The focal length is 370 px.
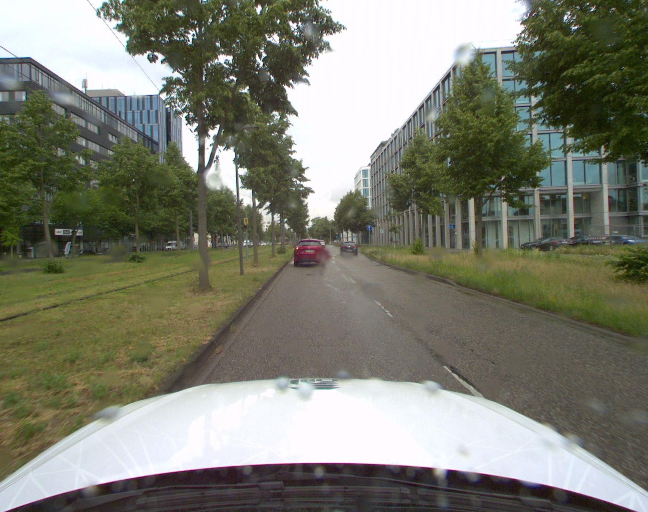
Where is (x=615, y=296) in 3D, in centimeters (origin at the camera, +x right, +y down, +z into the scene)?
(607, 83, 819)

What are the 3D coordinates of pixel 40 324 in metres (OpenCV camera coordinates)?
(-5.36, 1.26, 6.72)

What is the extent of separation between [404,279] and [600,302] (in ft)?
24.0

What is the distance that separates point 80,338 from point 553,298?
8.85 metres

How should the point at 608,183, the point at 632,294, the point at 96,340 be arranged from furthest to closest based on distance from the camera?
the point at 608,183 > the point at 632,294 > the point at 96,340

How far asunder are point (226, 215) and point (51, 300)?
49.2 m

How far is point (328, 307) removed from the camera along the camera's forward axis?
8475mm

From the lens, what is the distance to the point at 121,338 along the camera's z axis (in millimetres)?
5111

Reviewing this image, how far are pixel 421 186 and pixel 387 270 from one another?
508 inches

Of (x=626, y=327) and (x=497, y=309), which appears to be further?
(x=497, y=309)

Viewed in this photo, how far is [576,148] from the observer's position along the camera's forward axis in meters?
9.93

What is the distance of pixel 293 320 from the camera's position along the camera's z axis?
718cm

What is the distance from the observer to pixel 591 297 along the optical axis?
8.17 m

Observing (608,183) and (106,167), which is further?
(608,183)

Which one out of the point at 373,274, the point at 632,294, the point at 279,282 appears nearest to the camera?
the point at 632,294

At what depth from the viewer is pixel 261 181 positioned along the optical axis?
688 inches

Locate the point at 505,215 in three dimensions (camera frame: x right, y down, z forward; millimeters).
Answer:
(22117, -5022, 46689)

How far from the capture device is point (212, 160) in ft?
31.4

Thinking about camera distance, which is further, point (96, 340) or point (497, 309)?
point (497, 309)

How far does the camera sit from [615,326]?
630 cm

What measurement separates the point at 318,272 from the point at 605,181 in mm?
45171

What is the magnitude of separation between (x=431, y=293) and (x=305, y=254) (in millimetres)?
11193

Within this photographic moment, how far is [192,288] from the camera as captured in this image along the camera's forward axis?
11503mm
